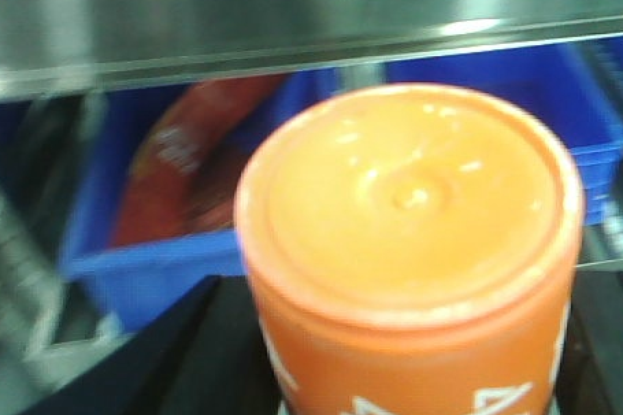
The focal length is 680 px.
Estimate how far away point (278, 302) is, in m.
0.085
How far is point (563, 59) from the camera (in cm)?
125.6
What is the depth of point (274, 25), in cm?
60.4
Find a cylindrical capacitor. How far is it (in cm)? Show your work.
Location: (410, 210)
Edge pixels: (249, 283), (573, 283)
Span in the image = 573 - 249 = 324 px
Physical span ≈ 4.2 cm
Depth = focal length * physical span / span in the image = 680 * 4.2 / 324 = 8.8 cm
